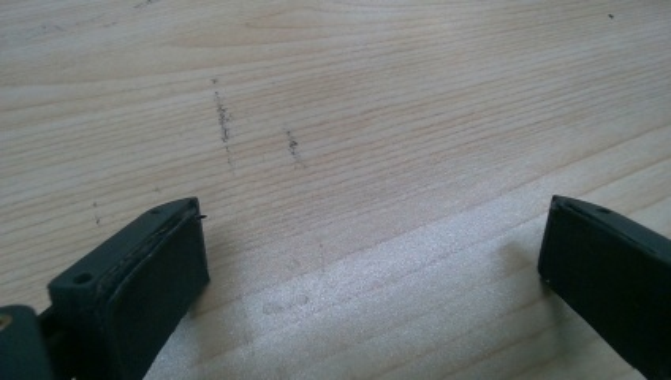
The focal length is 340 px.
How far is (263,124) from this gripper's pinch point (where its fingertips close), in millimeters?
47

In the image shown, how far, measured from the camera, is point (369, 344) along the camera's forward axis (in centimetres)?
9.0

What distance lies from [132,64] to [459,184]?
0.130 m

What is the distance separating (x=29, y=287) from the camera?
0.096m

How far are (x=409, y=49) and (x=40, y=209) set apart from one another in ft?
0.460

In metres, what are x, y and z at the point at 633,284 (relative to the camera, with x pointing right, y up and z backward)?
(0.056, -0.018, -0.064)

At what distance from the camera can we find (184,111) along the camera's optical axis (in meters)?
0.123

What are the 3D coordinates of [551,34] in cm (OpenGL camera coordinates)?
(8.9, 6.5, -14.1)

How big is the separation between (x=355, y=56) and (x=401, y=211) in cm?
6.8

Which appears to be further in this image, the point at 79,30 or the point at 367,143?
the point at 79,30

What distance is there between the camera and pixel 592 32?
14.2cm

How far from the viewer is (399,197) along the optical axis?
4.28 inches

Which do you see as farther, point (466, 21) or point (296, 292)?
point (466, 21)

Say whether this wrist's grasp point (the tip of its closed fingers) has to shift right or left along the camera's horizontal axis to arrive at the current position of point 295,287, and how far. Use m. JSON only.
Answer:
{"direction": "left", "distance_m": 0.021}

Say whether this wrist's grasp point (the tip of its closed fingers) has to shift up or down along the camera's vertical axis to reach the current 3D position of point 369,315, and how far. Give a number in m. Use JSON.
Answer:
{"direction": "down", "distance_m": 0.027}

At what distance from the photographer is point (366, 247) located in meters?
0.101

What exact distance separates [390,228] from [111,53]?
12.9cm

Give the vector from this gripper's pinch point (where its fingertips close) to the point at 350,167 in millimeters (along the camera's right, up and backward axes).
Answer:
(-5, 15, 0)

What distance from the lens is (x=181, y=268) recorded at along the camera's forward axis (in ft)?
0.245

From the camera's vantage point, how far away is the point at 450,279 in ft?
0.318

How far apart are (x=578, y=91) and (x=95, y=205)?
172 mm

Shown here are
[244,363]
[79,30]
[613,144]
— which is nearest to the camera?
[244,363]

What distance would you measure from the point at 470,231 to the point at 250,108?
0.281ft

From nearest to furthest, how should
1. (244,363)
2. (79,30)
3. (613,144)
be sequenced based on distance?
(244,363)
(613,144)
(79,30)

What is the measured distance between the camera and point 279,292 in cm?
9.6

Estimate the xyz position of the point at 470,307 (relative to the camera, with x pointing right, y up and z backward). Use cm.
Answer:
(3.7, -3.2, -9.3)

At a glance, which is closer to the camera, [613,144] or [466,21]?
[613,144]
